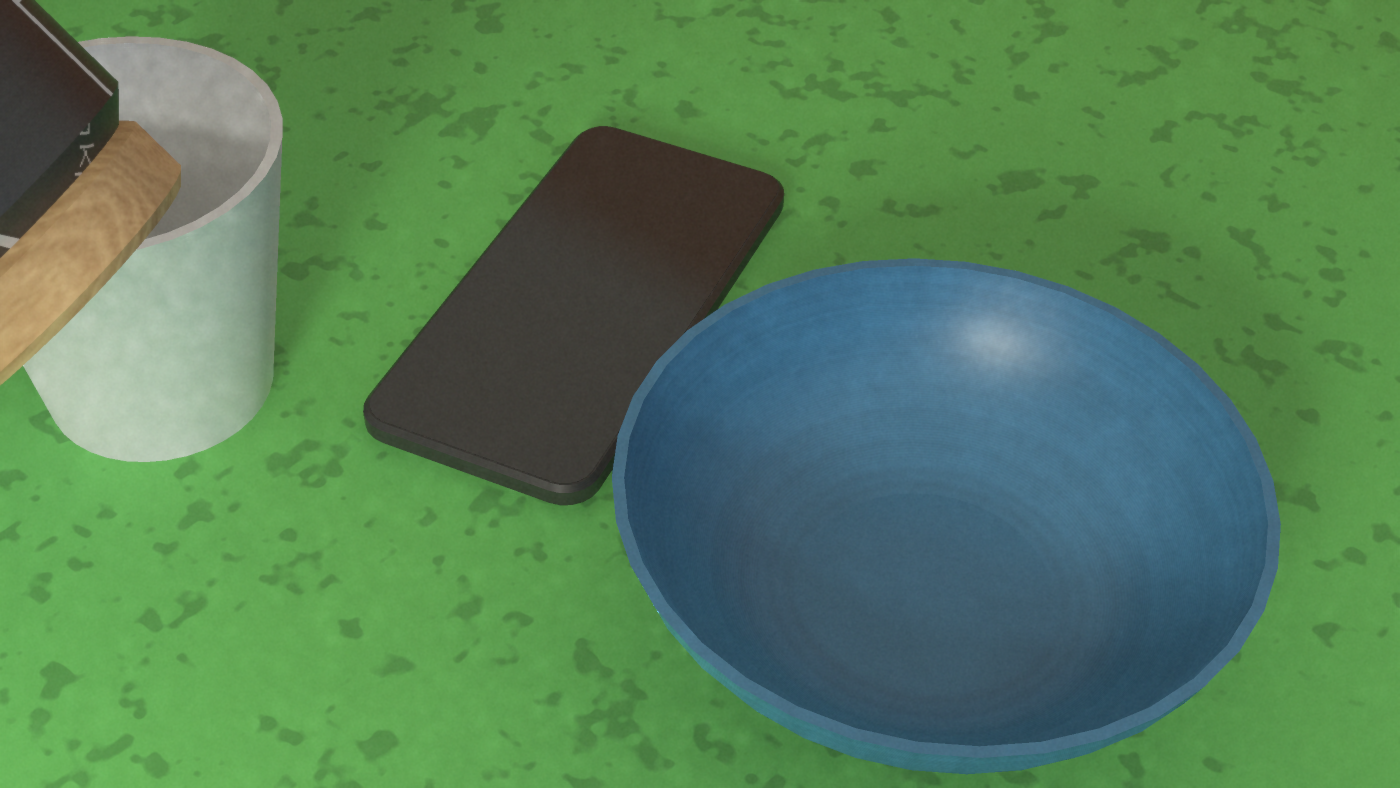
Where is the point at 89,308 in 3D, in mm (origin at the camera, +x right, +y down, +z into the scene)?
(-151, -21, 495)

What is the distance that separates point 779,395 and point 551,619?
0.09 meters

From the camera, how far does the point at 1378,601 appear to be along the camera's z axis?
0.53 m

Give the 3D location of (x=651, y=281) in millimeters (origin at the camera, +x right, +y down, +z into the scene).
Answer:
(-14, -33, 594)

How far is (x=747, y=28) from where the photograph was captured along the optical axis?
2.296 ft

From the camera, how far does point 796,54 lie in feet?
2.26

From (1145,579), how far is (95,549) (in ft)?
0.90

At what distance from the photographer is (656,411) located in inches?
20.19

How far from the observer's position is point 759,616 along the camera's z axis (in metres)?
0.51

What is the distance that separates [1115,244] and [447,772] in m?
0.27

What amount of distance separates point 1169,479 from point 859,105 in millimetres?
202

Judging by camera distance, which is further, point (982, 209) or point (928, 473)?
point (982, 209)

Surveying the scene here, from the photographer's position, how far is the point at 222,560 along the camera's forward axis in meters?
0.53

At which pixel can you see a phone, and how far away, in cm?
(573,313), 58.4 cm

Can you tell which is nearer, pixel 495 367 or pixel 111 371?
pixel 111 371

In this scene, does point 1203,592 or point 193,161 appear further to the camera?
point 193,161

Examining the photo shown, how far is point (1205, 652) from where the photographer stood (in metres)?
0.47

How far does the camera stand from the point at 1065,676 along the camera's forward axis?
0.50 metres
